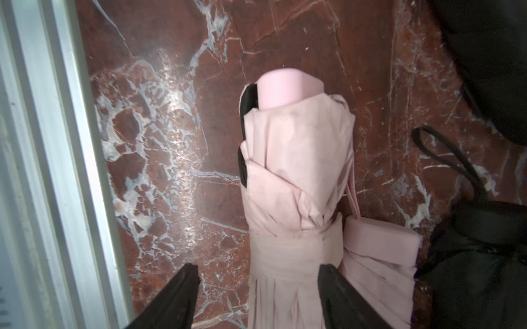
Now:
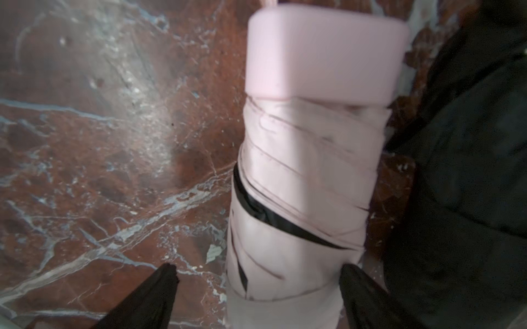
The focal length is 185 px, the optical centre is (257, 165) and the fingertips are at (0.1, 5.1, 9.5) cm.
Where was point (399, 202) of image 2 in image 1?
[425, 314]
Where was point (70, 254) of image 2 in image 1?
[212, 313]
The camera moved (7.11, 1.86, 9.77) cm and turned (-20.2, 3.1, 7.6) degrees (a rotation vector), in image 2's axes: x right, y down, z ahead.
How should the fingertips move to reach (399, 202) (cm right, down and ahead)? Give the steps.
Same point in image 1: (425, 314)
Lens distortion: small
Corrected for the turn = (425, 314) rotated by (20.2, -3.1, -7.6) degrees = (394, 207)
Parallax in x = 394 - 399 = -5 px, too small to triangulate
Depth ≈ 11.9 cm
Right of the camera ≈ 9.2 cm
Down from the camera ≈ 2.2 cm
Offset = (right, down, depth) - fingertips = (9.2, 2.2, 11.9) - (0.1, 5.1, 9.5) = (9.1, -2.9, 2.4) cm
Would closing now pinch that exact spot? no
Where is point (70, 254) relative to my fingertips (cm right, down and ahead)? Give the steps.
Same point in image 1: (212, 313)
Lens distortion: small
Corrected for the turn = (212, 313) rotated by (20.2, -3.1, -7.6) degrees = (223, 232)
Parallax in x = 223 - 70 = 153 px
Pixels from centre = 223 - 257 = -34 px
Depth = (focal length * move right - pixels from centre * move ahead) / parallax = (185 * 7.11 - (-34) * 9.77) / 153 = (1315.35 - (-332.18)) / 153 = 1647.53 / 153 = 10.8 cm
Right of the camera ≈ -11.0 cm
Down from the camera ≈ 4.9 cm
Offset = (right, down, depth) - fingertips = (-11.0, 4.9, 10.8) - (0.1, 5.1, 9.5) = (-11.1, -0.2, 1.3) cm
Would closing now pinch that exact spot? no
